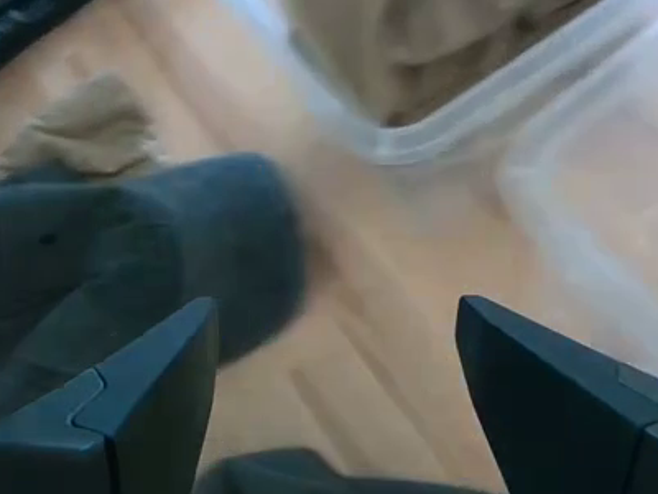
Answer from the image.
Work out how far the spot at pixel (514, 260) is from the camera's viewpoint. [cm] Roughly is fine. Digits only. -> 33
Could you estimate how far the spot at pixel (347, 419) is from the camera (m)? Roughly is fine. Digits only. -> 0.31
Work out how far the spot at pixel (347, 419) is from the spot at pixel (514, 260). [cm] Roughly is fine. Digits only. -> 14
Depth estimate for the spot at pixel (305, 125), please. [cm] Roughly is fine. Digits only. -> 40
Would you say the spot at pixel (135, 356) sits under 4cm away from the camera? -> no
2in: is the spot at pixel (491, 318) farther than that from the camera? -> yes
